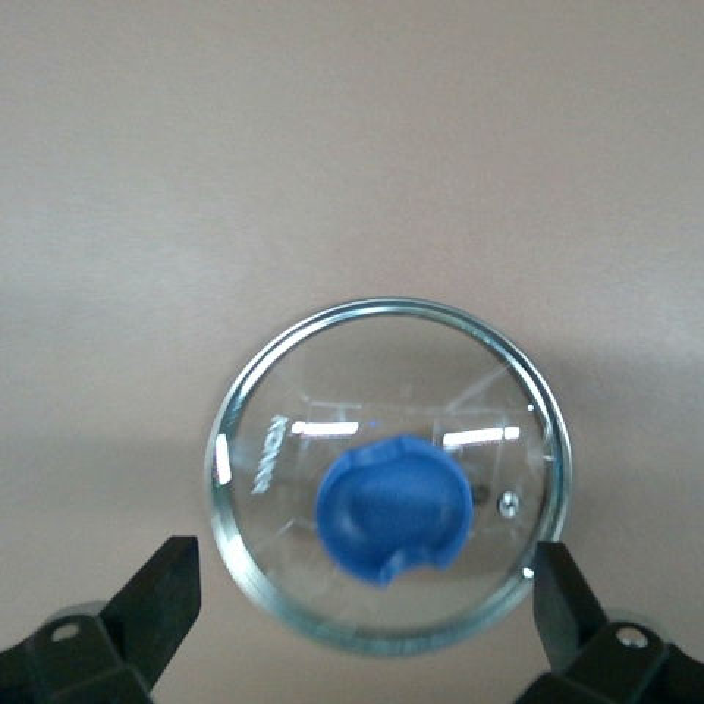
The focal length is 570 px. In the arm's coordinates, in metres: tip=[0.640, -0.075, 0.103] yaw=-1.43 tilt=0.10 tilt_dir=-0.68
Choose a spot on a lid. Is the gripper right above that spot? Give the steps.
Lid: at (390, 462)
Spot straight below the gripper: (367, 514)
Error right in the picture ≈ 0.009 m
Error up in the picture ≈ 0.020 m
Picture right, in the arm's axes = (cos(yaw), sin(yaw)) = (cos(-1.43), sin(-1.43)) = (0.140, -0.990)
Picture up, in the arm's axes = (-sin(yaw), cos(yaw)) = (0.990, 0.140)
Move = error right × picture right + error up × picture up = 0.009 × (0.140, -0.990) + 0.020 × (0.990, 0.140) = (0.021, -0.006) m
Target = tip + move = (0.640, -0.075) + (0.021, -0.006) = (0.661, -0.081) m
Distance to move = √(0.021² + (-0.006)²) = 0.022 m
Lined up (within 0.02 m)? 0.022 ≥ 0.02, so no
